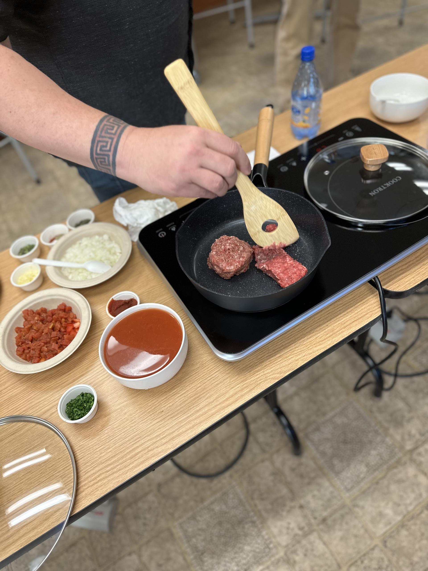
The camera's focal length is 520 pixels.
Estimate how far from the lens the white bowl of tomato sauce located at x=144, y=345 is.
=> 0.782 meters
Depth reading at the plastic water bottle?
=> 1.062 meters
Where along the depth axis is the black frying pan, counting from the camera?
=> 0.904 meters
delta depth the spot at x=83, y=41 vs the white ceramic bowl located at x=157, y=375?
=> 0.166 meters
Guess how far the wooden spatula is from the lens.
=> 0.801 meters
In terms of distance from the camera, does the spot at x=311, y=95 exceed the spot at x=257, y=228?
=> yes
